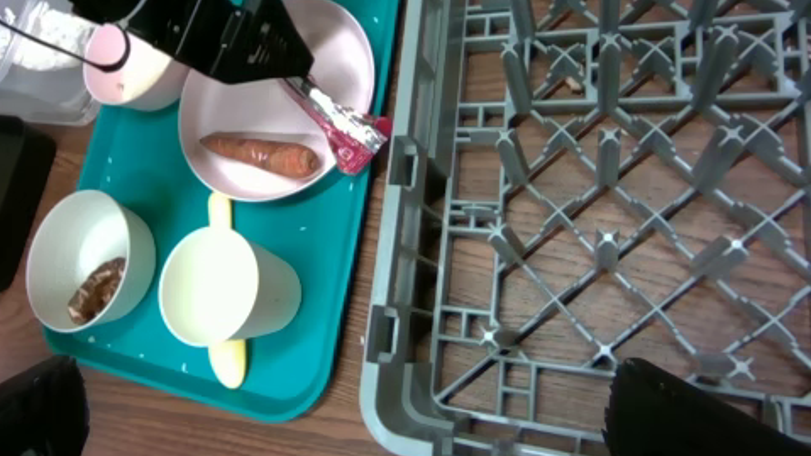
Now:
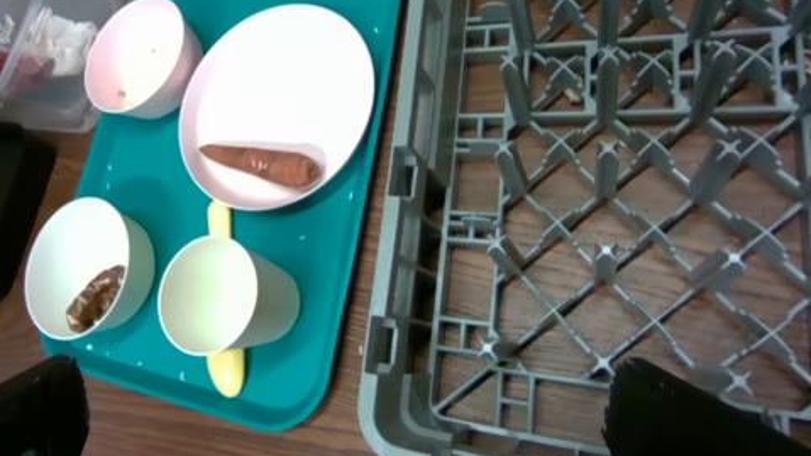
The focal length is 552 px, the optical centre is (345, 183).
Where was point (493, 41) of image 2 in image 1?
[493, 30]
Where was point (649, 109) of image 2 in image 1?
[650, 96]
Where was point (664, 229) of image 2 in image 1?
[666, 217]
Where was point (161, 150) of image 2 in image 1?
[161, 142]
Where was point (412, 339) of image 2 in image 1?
[413, 329]
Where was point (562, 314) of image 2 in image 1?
[564, 303]
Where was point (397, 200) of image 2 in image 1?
[397, 190]
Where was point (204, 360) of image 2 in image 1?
[205, 351]
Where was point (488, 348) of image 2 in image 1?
[489, 336]
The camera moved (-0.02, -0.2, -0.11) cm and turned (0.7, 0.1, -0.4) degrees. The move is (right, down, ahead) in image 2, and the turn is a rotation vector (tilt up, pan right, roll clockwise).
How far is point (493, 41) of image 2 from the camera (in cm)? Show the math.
Same point in image 1: (493, 30)
Lens distortion: small
Corrected for the turn = (493, 30) rotated by (-0.7, -0.1, 0.4) degrees = (493, 38)
Shift in y = 38 − 41 = -3 px, too small to triangulate
Depth ≈ 40.8 cm
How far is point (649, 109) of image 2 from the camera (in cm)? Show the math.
Same point in image 1: (650, 96)
Lens distortion: small
Corrected for the turn = (650, 96) rotated by (-0.7, -0.1, 0.4) degrees = (649, 105)
Shift in y = 105 − 109 = -4 px, too small to triangulate
Depth ≈ 35.0 cm
